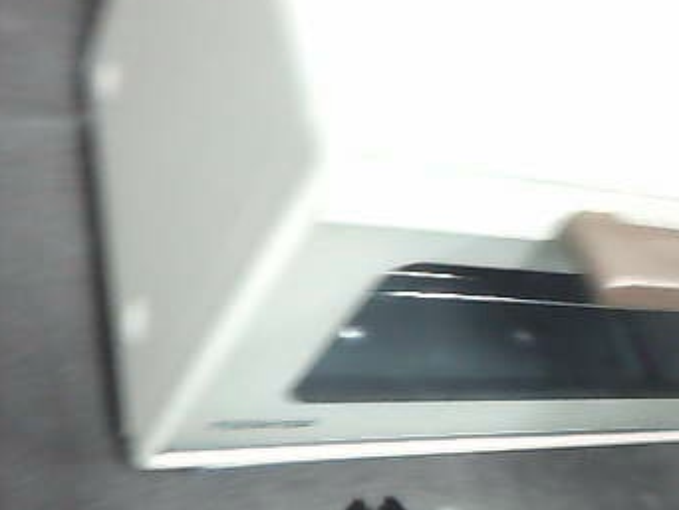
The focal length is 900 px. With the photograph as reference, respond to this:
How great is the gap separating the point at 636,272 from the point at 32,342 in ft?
0.82

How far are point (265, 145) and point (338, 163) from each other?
0.109 feet

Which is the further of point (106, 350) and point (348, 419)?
point (106, 350)

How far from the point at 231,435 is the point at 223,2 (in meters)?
0.15

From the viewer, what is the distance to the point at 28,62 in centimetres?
47.6

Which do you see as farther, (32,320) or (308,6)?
(32,320)

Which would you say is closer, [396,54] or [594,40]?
[396,54]

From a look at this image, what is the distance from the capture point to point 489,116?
231mm

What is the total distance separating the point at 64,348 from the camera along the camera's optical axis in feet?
1.25

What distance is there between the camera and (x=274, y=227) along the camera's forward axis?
0.768ft

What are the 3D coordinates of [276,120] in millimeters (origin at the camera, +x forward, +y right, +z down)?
(233, -16, -34)

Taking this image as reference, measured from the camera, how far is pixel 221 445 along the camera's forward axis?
341 mm

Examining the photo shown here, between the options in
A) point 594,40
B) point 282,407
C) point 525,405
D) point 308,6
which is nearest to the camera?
point 308,6

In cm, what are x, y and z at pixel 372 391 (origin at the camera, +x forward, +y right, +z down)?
(33.3, 1.2, 5.1)

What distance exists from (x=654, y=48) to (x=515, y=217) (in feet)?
0.29

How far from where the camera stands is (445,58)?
9.42 inches

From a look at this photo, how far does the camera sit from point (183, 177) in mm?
298

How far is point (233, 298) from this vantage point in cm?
25.8

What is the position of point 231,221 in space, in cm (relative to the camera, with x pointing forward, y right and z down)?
(25.9, -3.1, -1.0)

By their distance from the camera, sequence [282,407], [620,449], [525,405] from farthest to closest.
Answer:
1. [620,449]
2. [525,405]
3. [282,407]

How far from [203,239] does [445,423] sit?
0.15m

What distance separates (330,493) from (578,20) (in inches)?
8.71

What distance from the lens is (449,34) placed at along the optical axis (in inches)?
9.75
